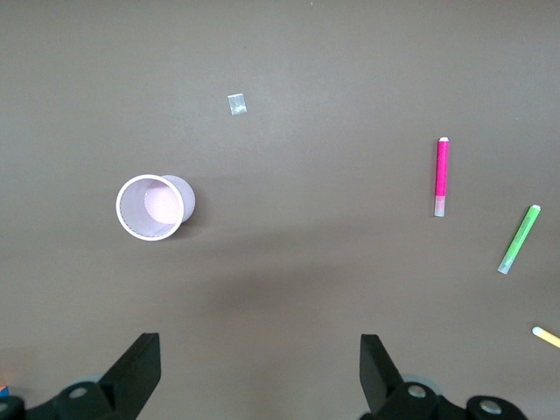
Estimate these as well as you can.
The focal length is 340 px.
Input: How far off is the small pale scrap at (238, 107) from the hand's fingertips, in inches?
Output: approximately 17.1in
